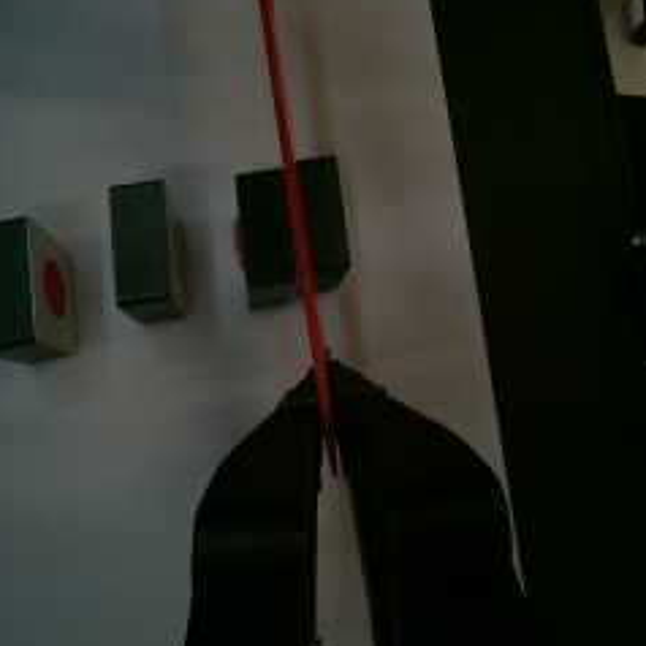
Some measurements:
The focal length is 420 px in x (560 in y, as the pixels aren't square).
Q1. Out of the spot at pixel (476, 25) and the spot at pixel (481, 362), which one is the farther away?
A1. The spot at pixel (476, 25).

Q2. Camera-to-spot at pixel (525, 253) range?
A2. ~8.2 inches.

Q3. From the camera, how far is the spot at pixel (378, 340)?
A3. ~7.6 inches.

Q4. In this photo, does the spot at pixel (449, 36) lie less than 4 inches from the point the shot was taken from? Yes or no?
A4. No.

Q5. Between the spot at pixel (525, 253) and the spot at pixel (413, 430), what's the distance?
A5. ~5.8 inches.

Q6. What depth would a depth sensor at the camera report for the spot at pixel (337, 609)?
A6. ~6.9 inches.

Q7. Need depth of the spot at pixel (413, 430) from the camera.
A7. ~3.7 inches.

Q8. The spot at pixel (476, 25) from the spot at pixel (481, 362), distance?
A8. ~5.5 inches.

